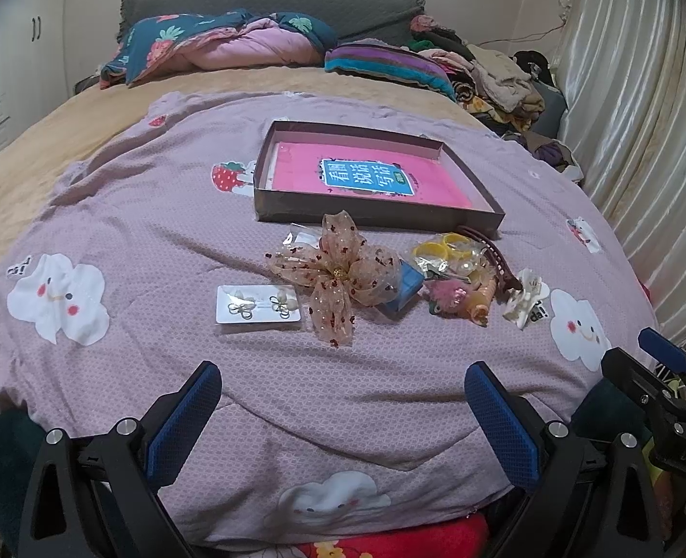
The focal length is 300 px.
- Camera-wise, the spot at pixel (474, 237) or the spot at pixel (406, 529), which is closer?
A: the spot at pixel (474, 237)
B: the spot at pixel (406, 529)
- B
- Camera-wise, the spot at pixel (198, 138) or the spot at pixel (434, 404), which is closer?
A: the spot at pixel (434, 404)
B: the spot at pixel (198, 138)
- A
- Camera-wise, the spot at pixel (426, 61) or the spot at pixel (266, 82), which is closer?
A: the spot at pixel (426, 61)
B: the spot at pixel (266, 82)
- B
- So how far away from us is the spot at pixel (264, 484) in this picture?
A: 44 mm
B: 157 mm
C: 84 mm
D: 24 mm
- B
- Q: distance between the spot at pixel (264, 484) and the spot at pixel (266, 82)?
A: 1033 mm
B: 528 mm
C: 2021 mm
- A
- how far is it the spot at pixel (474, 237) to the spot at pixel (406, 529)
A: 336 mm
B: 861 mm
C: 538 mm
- A
